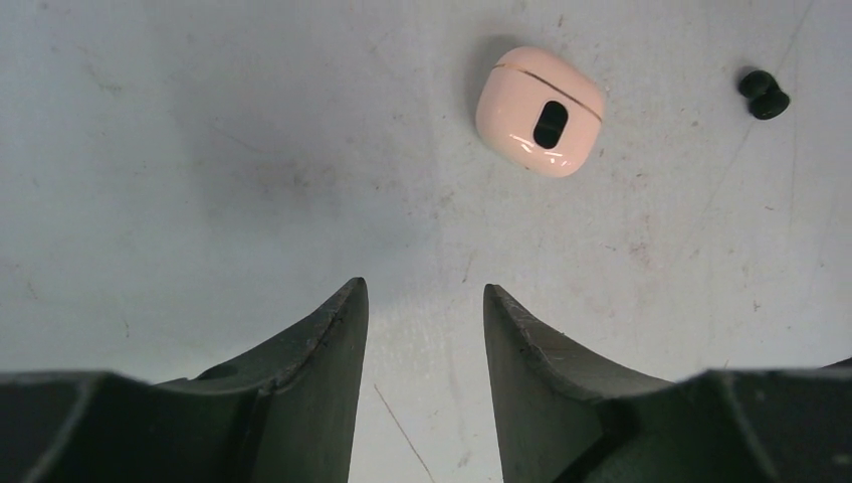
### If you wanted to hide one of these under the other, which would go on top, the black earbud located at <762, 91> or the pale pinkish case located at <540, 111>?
the pale pinkish case

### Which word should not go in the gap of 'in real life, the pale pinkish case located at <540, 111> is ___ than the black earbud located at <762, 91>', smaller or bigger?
smaller

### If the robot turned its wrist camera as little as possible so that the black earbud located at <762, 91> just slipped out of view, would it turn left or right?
left

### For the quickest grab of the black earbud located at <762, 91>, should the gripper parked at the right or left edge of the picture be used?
right

